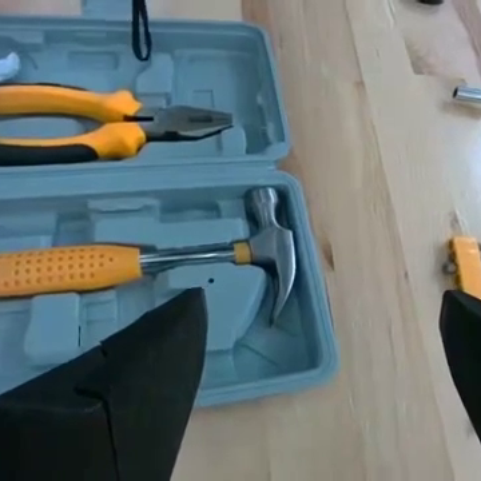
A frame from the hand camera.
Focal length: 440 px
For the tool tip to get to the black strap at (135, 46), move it 11.8 cm left, 7.4 cm up and 22.0 cm forward.
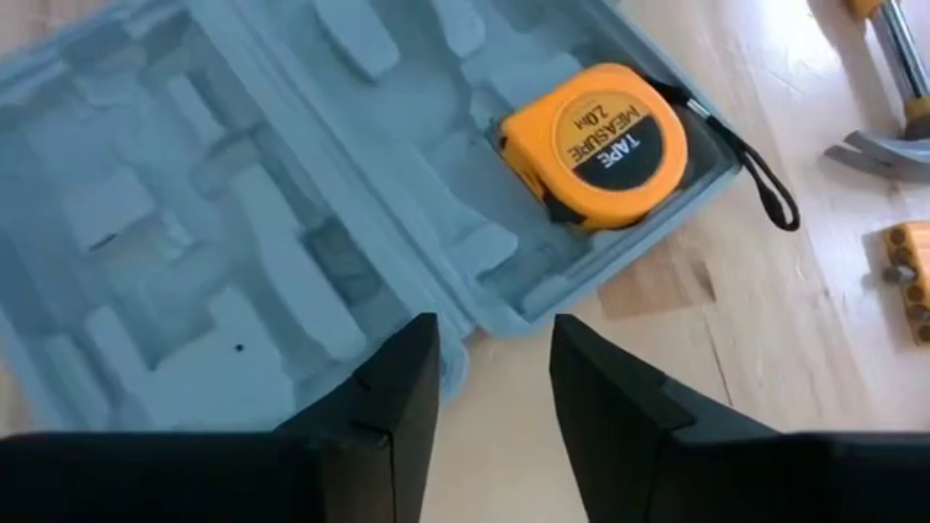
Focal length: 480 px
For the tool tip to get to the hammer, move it 16.3 cm right, 2.7 cm up and 9.7 cm forward.
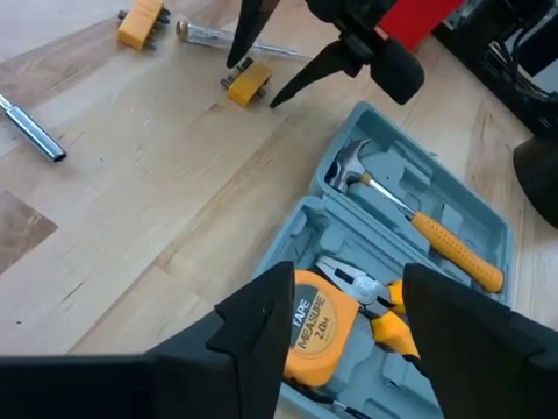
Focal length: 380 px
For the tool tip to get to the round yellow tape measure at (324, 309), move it 0.9 cm left, 7.5 cm down and 9.5 cm forward.
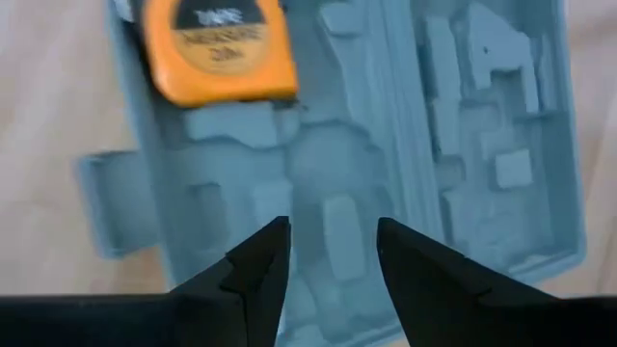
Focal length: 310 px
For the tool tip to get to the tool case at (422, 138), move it 5.0 cm right, 1.7 cm up and 7.1 cm forward.
